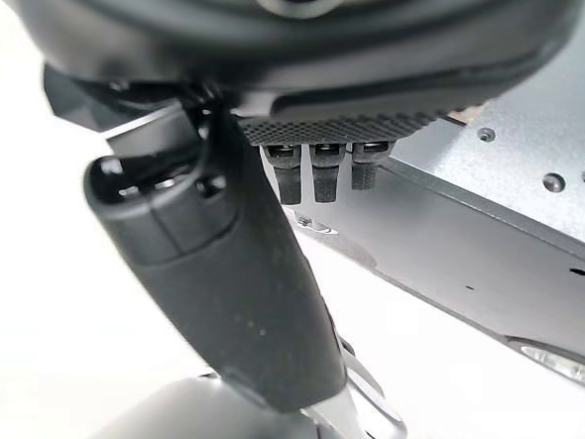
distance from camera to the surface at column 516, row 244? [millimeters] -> 142 mm
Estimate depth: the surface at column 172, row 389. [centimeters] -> 13.5 cm
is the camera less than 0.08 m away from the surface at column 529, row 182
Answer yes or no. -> no
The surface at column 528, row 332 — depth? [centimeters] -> 25.3 cm
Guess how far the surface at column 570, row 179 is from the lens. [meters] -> 0.127 m
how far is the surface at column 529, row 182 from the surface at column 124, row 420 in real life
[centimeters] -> 20.1 cm
